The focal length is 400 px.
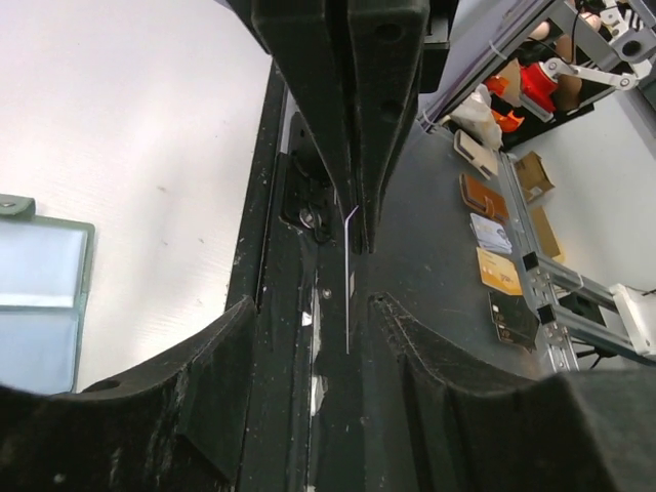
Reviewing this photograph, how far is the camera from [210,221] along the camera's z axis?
1.380 ft

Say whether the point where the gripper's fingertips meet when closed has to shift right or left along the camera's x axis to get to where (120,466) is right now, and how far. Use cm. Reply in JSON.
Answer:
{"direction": "left", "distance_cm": 2.4}

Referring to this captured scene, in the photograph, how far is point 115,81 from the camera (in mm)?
440

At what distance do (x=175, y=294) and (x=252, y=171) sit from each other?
0.19 m

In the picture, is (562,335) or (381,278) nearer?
(381,278)

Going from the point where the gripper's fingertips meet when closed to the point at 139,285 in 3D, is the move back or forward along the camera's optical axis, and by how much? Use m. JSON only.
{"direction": "forward", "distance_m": 0.199}

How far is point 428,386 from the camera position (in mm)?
63

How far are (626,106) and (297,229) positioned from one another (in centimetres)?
250.3

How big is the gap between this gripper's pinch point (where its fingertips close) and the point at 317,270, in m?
0.32

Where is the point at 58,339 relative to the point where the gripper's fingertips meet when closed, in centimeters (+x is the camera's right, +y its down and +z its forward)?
(-18.8, 4.5, 13.4)

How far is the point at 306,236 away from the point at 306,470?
0.822 feet

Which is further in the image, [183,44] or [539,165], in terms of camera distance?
[539,165]

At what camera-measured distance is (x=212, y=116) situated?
49.7 cm

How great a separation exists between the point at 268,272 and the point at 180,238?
95 millimetres

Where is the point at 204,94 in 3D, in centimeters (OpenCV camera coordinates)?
(-16.1, -19.9, 50.8)

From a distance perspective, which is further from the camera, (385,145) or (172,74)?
(172,74)

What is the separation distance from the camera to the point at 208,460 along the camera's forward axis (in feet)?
0.29

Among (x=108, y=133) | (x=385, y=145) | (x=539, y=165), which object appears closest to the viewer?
(x=385, y=145)

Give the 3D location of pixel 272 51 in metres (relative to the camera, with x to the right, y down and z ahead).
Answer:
(-0.018, -0.060, 0.121)

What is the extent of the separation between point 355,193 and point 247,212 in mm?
301

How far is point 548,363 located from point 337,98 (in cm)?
65.8

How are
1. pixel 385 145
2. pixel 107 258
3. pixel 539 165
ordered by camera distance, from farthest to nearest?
pixel 539 165
pixel 107 258
pixel 385 145

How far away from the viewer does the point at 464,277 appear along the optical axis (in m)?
0.63

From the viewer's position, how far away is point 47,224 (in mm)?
296

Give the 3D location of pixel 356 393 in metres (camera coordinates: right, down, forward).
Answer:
(0.026, 0.147, 0.414)

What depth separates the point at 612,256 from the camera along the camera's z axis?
6.690ft

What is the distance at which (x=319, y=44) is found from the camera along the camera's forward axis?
0.382ft
